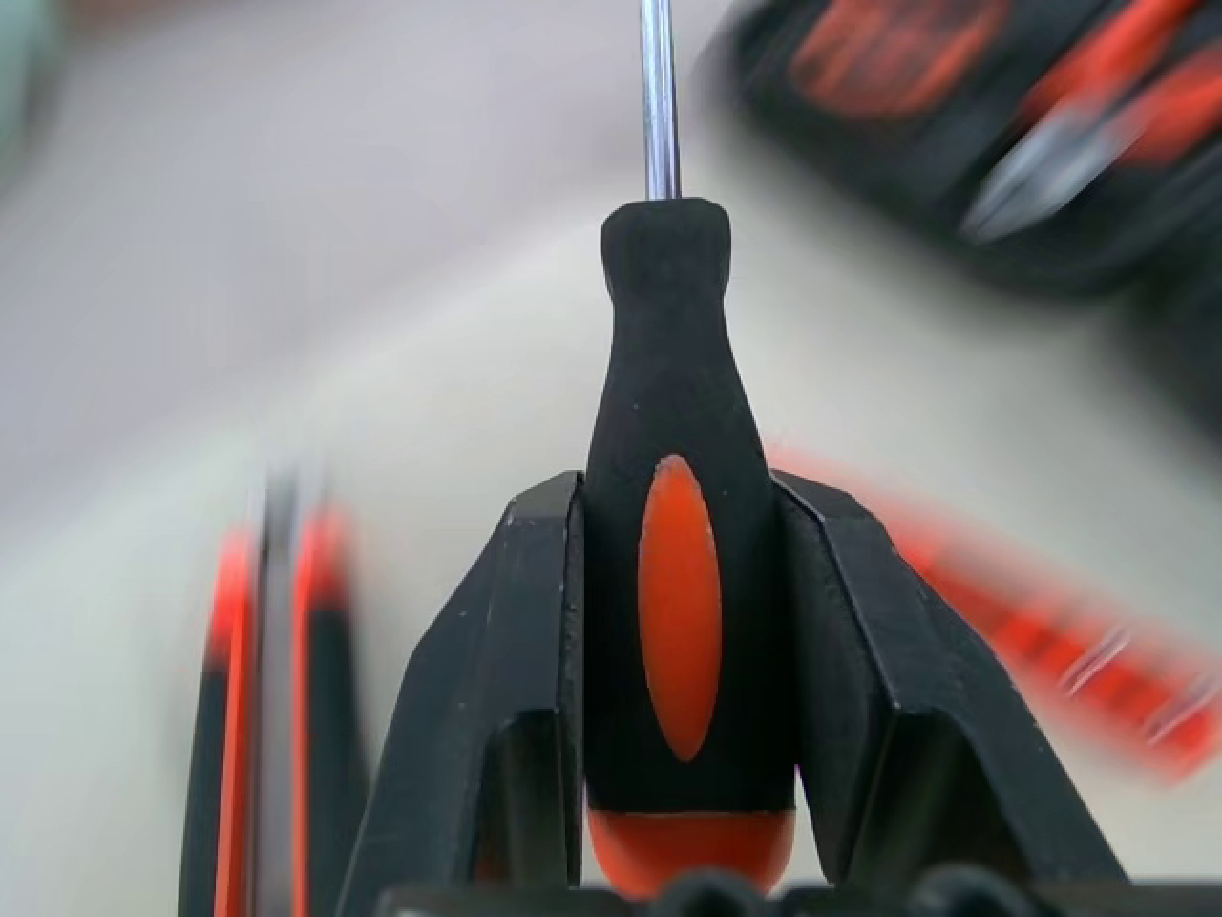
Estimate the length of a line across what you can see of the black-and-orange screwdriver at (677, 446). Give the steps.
Real size: about 1.9 cm
Opposite edges: (591, 449), (761, 444)
Size in pixels = sqrt((761 - 591)^2 + (449 - 444)^2) = 170 px
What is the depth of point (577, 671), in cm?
6.3
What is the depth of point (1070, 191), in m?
0.183
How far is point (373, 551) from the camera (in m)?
0.175
